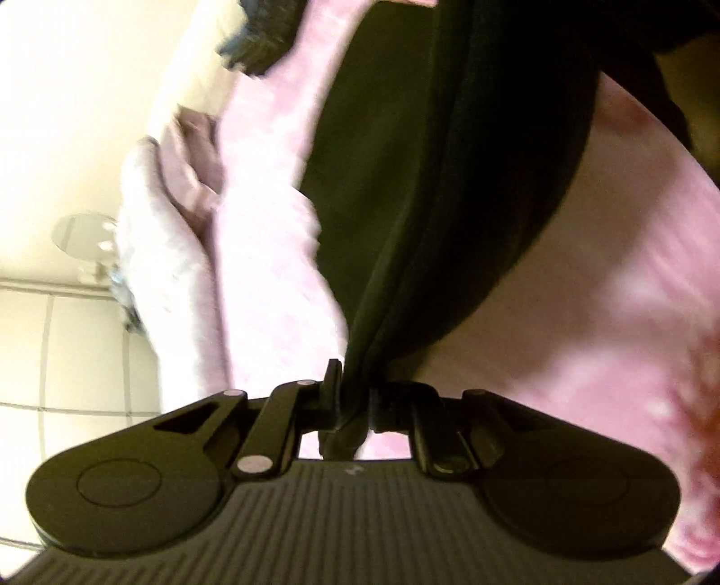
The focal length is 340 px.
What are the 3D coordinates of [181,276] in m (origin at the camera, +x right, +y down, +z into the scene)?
(-0.486, -0.034, 0.856)

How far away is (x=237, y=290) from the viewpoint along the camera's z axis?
0.741 m

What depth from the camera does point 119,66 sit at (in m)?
0.901

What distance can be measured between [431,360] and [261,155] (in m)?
0.617

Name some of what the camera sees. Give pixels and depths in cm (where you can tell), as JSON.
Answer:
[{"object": "pink bedspread", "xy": [585, 315], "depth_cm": 18.8}, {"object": "black garment", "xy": [428, 180]}]

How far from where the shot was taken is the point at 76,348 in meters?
1.614

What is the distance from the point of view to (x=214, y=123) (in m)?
1.100

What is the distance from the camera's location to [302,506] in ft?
0.156

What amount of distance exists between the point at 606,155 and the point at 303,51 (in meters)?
0.644

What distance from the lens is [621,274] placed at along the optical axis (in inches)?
6.63

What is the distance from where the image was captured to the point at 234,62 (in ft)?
2.328

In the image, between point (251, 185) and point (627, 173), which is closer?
point (627, 173)

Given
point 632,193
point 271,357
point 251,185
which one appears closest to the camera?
point 632,193

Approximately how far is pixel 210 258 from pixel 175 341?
27.7 centimetres

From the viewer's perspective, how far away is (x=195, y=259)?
0.862 m

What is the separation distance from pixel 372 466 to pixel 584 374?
19.6 centimetres

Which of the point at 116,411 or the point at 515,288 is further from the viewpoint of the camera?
the point at 116,411

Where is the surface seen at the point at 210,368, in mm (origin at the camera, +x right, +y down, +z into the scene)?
(-338, 187, 723)
